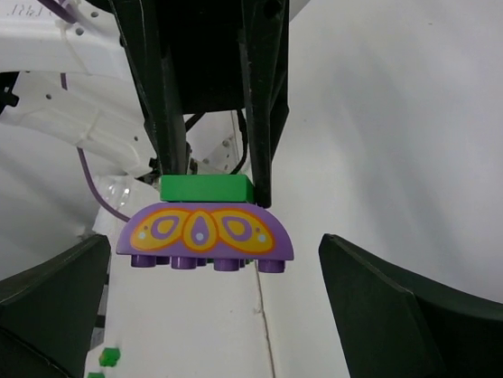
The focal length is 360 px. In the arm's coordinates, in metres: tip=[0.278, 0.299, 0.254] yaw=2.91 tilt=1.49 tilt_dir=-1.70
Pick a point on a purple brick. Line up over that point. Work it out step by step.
Purple brick: pixel (203, 232)
Where the gripper would land: (214, 242)
Offset right in the picture ≈ 0.018 m (measured in the arm's xy plane; from this camera angle, the point appears left of the landing spot)
Offset up in the picture ≈ -0.008 m (measured in the arm's xy plane; from this camera angle, the point appears above the landing spot)
Picture right, in the arm's axes = (cos(yaw), sin(yaw)) = (cos(2.91), sin(2.91)) = (-0.973, 0.230)
Picture up, in the arm's axes = (-sin(yaw), cos(yaw)) = (-0.230, -0.973)
Move = offset right * picture right + offset up * picture up = 0.018 * (-0.973, 0.230) + (-0.008) * (-0.230, -0.973) = (-0.016, 0.012) m
New position = tip + move = (0.278, 0.299) + (-0.016, 0.012) = (0.262, 0.311) m
Distance to move = sqrt((-0.016)^2 + 0.012^2) = 0.02000 m
Lined up already (within 0.02 m)? 0.02000 >= 0.02, so no
